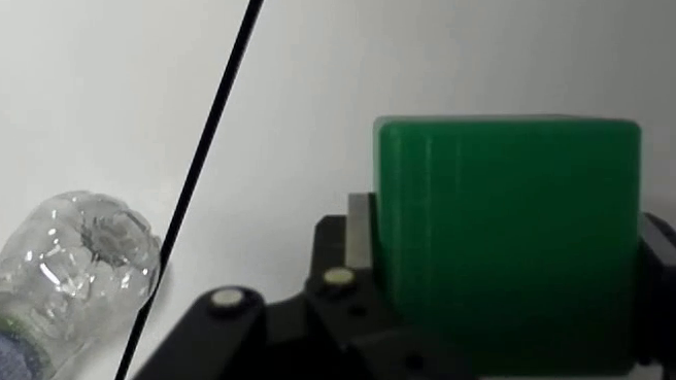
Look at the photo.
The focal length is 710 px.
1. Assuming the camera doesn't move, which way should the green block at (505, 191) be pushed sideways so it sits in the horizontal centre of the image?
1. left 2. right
1
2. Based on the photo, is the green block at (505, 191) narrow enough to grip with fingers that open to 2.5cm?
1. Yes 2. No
2
